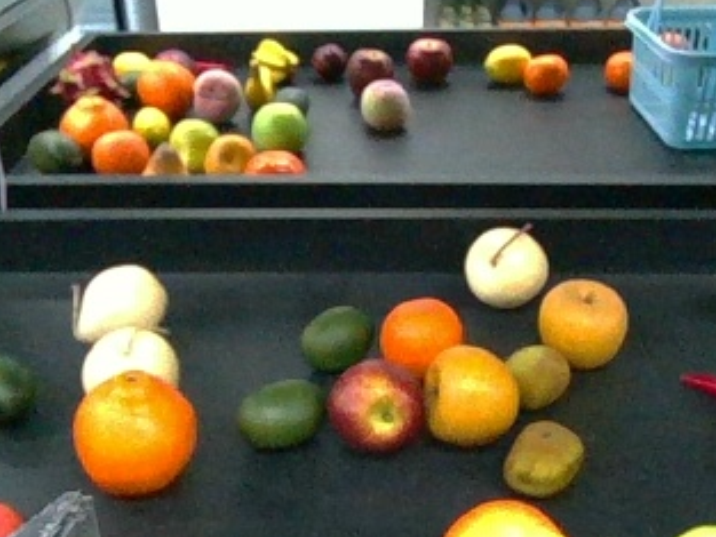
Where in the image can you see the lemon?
(511, 62)

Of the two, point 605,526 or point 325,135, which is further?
point 325,135

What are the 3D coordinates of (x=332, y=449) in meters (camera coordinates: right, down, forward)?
(-0.021, 0.152, 0.761)

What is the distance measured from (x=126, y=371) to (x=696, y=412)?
0.499 metres

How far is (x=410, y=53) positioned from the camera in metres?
1.697

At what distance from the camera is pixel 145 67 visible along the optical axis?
155.0 centimetres

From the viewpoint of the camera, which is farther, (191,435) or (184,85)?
(184,85)

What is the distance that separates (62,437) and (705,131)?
104.2 centimetres

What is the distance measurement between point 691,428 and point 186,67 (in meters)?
1.142

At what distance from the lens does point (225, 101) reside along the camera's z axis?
4.844 feet

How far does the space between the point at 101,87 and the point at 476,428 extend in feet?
3.390

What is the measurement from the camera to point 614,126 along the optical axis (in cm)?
146.8

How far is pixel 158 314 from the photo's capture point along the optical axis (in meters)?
0.904

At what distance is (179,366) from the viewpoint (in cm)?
87.6

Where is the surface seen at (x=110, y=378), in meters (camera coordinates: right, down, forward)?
(-0.196, 0.088, 0.727)

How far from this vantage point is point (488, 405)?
0.739m

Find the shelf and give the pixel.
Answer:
(341,234)

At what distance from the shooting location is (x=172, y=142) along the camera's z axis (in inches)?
51.51

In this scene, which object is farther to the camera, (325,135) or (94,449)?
(325,135)
